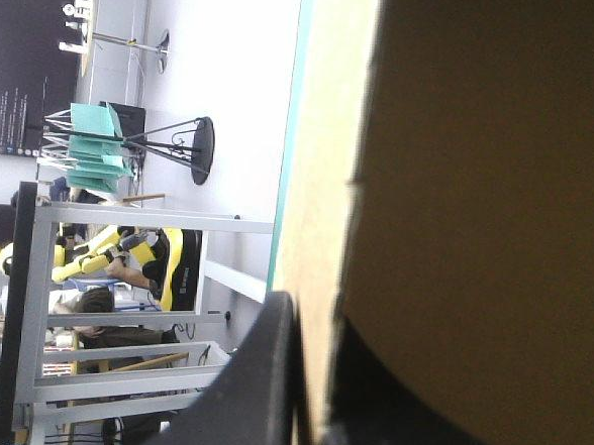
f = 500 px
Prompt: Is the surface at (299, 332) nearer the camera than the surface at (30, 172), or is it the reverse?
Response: surface at (299, 332)

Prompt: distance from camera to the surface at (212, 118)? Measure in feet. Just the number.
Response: 12.1

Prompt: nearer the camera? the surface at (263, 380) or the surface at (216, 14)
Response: surface at (263, 380)

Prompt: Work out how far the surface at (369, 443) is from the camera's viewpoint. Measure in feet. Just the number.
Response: 0.2

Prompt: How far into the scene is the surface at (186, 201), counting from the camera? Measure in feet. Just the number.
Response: 13.1

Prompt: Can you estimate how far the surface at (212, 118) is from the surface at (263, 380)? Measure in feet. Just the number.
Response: 12.3

